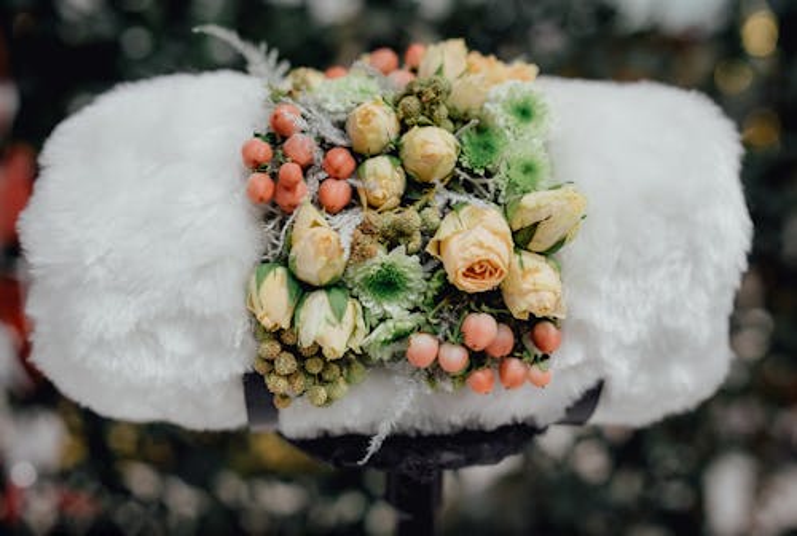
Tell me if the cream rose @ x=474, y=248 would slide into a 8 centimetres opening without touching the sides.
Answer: yes
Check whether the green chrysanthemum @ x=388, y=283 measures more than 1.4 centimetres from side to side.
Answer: yes
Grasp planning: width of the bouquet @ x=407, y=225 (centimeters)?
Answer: 13 centimetres
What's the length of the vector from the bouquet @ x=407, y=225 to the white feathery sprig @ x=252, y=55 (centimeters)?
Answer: 11 centimetres
